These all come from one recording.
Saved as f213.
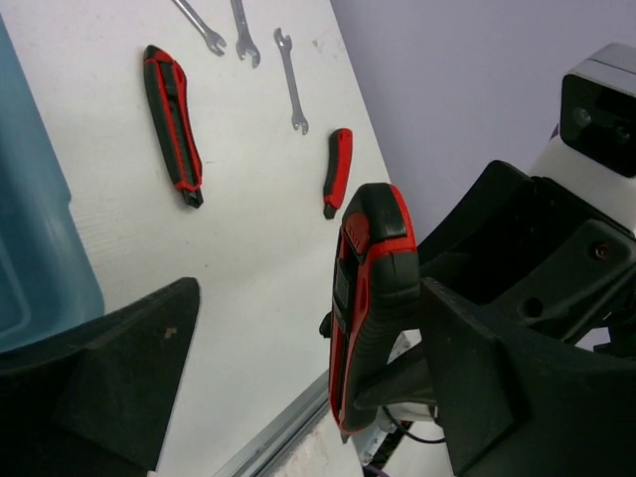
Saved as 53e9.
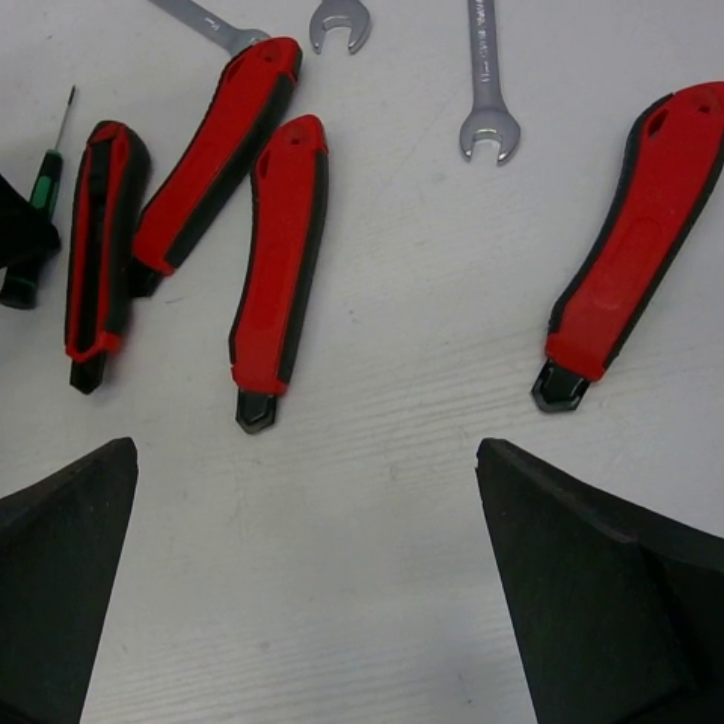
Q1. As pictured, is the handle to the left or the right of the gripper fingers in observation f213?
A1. left

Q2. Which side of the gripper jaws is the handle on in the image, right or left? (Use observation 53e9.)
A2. right

